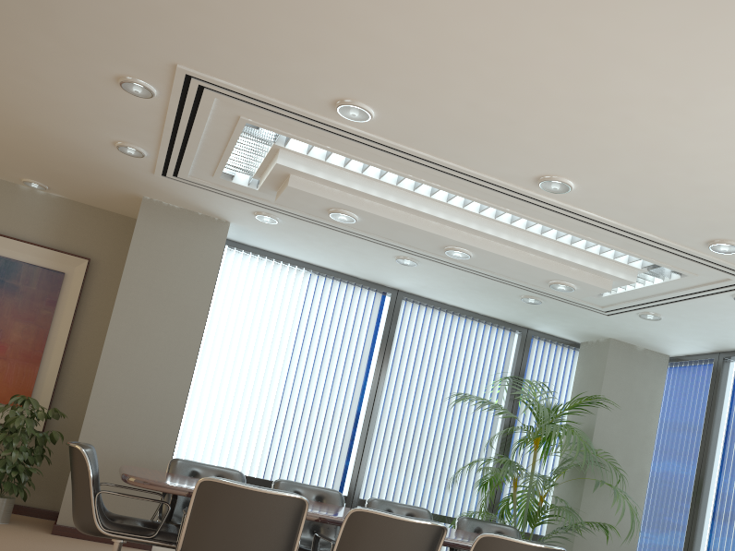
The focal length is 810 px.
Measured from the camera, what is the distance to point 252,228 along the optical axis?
773 cm

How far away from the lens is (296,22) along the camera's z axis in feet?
13.2

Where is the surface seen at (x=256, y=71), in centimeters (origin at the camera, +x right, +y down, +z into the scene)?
(-60, -109, 461)

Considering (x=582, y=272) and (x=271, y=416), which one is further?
(x=271, y=416)

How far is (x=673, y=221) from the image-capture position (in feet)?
17.2

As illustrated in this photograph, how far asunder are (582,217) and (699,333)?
302 centimetres

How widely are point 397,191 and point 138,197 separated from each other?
2849 millimetres

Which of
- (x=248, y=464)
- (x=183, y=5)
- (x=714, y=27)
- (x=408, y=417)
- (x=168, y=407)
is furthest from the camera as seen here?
(x=408, y=417)

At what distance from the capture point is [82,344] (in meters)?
8.01

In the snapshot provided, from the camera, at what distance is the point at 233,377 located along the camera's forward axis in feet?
27.0

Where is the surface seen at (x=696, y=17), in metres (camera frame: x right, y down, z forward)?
(1.28, -1.00, 3.26)

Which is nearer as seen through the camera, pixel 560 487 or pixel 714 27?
pixel 714 27

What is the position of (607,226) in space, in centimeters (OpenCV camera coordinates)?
(164, -33, 557)

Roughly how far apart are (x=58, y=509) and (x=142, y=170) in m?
3.39

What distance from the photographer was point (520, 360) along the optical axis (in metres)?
9.12

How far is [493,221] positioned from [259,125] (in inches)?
72.5

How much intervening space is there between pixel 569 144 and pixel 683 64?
103cm

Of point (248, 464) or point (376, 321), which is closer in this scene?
point (248, 464)

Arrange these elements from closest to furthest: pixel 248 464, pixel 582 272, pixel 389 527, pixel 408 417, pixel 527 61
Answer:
pixel 527 61
pixel 389 527
pixel 582 272
pixel 248 464
pixel 408 417

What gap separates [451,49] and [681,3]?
1081 millimetres

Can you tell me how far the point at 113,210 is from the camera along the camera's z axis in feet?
27.1

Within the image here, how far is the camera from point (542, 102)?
4193 millimetres

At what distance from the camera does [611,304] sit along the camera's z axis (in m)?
7.47
